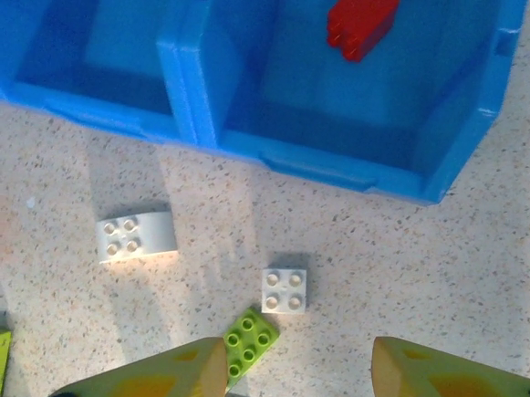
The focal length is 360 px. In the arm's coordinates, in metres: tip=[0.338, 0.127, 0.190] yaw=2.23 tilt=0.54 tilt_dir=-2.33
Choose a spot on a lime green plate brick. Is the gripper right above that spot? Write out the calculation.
Lime green plate brick: at (252, 335)
Spot straight below the gripper: (318, 285)
Offset right in the picture ≈ -0.049 m
Offset up in the picture ≈ -0.035 m
Picture right, in the arm's axes = (cos(yaw), sin(yaw)) = (cos(2.23), sin(2.23)) = (-0.612, 0.790)
Picture up, in the arm's axes = (-sin(yaw), cos(yaw)) = (-0.790, -0.612)
Move = offset right × picture right + offset up × picture up = -0.049 × (-0.612, 0.790) + (-0.035) × (-0.790, -0.612) = (0.058, -0.017) m
New position = tip + move = (0.338, 0.127) + (0.058, -0.017) = (0.396, 0.110) m
Distance to move = √(0.058² + (-0.017)²) = 0.060 m
Lined up (within 0.02 m)? 0.060 ≥ 0.02, so no
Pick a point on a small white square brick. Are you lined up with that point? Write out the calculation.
Small white square brick: at (283, 285)
Spot straight below the gripper: (318, 285)
Offset right in the picture ≈ -0.025 m
Offset up in the picture ≈ 0.003 m
Picture right, in the arm's axes = (cos(yaw), sin(yaw)) = (cos(2.23), sin(2.23)) = (-0.612, 0.790)
Picture up, in the arm's axes = (-sin(yaw), cos(yaw)) = (-0.790, -0.612)
Move = offset right × picture right + offset up × picture up = -0.025 × (-0.612, 0.790) + 0.003 × (-0.790, -0.612) = (0.013, -0.022) m
New position = tip + move = (0.338, 0.127) + (0.013, -0.022) = (0.351, 0.105) m
Distance to move = √(0.013² + (-0.022)²) = 0.026 m
Lined up (within 0.02 m)? 0.026 ≥ 0.02, so no
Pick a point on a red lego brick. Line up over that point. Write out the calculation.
Red lego brick: at (358, 25)
Spot straight below the gripper: (318, 285)
Offset right in the picture ≈ 0.029 m
Offset up in the picture ≈ 0.178 m
Picture right, in the arm's axes = (cos(yaw), sin(yaw)) = (cos(2.23), sin(2.23)) = (-0.612, 0.790)
Picture up, in the arm's axes = (-sin(yaw), cos(yaw)) = (-0.790, -0.612)
Move = offset right × picture right + offset up × picture up = 0.029 × (-0.612, 0.790) + 0.178 × (-0.790, -0.612) = (-0.158, -0.086) m
New position = tip + move = (0.338, 0.127) + (-0.158, -0.086) = (0.180, 0.041) m
Distance to move = √((-0.158)² + (-0.086)²) = 0.180 m
Lined up before the move (within 0.02 m)? 0.180 ≥ 0.02, so no
